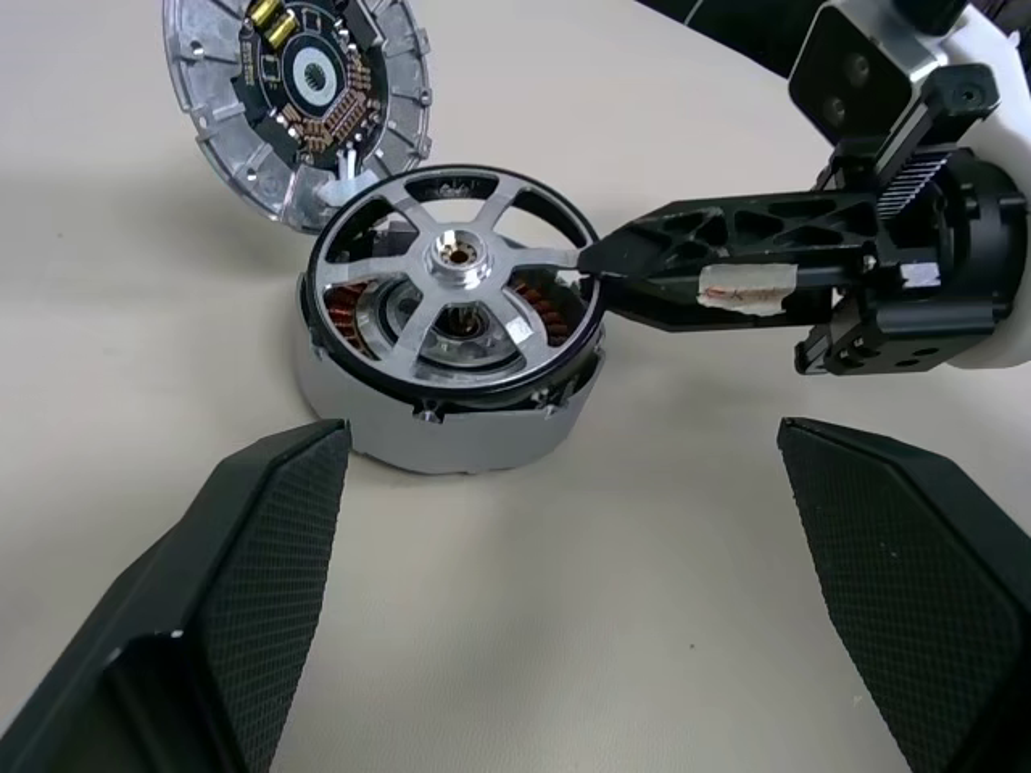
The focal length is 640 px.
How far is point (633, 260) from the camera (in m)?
0.166
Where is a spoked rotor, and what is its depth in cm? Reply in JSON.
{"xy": [456, 276], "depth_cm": 17.1}
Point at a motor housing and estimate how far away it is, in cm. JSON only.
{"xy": [430, 432], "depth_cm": 16.4}
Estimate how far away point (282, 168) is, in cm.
18.3
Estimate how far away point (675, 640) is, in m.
0.162
